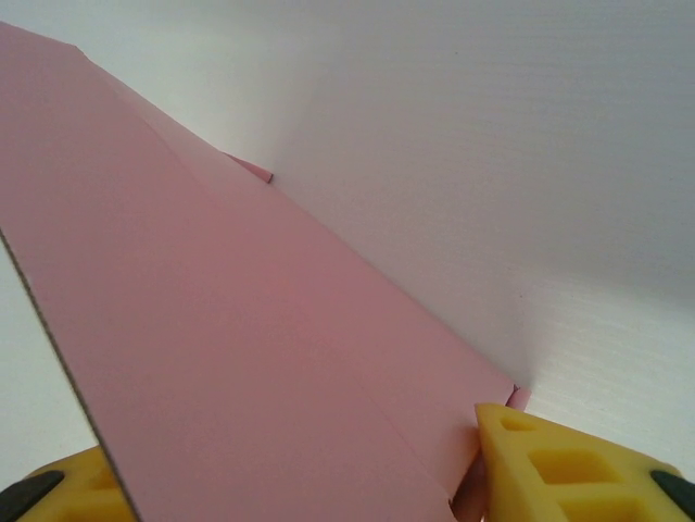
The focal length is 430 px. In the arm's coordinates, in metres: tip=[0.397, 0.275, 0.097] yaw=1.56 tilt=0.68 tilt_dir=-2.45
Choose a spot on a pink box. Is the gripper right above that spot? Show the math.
Pink box: pixel (258, 380)
Spot straight below the gripper: (450, 359)
Gap right in the image ≈ -0.002 m
Gap up in the image ≈ 0.015 m (measured parallel to the ground, though from here the point appears below the landing spot)
Image right, in the arm's axes = (cos(yaw), sin(yaw)) = (cos(1.56), sin(1.56)) = (0.011, 1.000)
Image up, in the arm's axes = (-sin(yaw), cos(yaw)) = (-1.000, 0.011)
Move = gap right × image right + gap up × image up = -0.002 × (0.011, 1.000) + 0.015 × (-1.000, 0.011) = (-0.015, -0.002) m
Goal = tip + move = (0.397, 0.275) + (-0.015, -0.002) = (0.382, 0.273) m
Length of the move = √((-0.015)² + (-0.002)²) = 0.015 m
Lined up (within 0.02 m)? 0.015 < 0.02, so yes
